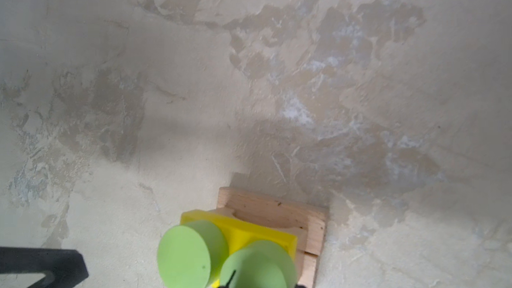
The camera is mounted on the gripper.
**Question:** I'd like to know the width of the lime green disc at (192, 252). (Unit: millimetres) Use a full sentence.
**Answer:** The real-world width of the lime green disc at (192, 252) is close to 34 millimeters.

